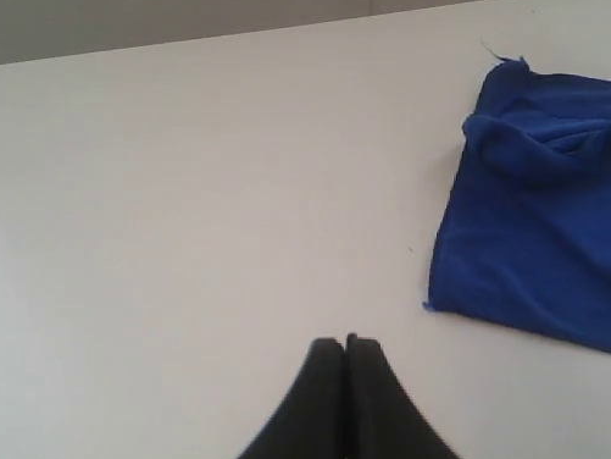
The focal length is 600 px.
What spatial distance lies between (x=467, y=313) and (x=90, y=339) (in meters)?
0.235

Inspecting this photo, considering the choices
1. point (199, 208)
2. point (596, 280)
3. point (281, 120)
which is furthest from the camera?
point (281, 120)

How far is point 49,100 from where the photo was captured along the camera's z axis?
58.7 cm

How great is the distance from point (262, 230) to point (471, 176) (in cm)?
16.7

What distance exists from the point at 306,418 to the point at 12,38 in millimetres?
949

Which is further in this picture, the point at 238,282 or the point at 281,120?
the point at 281,120

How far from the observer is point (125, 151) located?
520mm

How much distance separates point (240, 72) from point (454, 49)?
21.7 centimetres

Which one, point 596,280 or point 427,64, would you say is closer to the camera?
point 596,280

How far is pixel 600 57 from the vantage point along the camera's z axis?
57.2cm

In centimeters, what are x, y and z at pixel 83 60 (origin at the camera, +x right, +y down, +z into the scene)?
(-23.0, -17.6, 64.1)

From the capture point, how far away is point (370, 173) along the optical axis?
47.6 centimetres

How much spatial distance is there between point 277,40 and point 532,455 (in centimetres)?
48.4

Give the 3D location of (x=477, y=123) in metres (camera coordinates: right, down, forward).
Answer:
(0.143, -0.088, 0.491)

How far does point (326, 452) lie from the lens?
78mm

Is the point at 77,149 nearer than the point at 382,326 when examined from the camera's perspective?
No

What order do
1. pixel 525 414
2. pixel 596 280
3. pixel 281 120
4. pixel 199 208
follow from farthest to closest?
1. pixel 281 120
2. pixel 199 208
3. pixel 596 280
4. pixel 525 414

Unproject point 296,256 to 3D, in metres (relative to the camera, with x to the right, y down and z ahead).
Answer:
(-0.006, 0.019, 0.418)

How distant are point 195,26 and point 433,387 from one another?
76.2cm

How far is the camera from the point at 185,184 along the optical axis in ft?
1.584

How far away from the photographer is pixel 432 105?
536 mm

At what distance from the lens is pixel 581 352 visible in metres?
0.349

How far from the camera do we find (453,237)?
419 mm
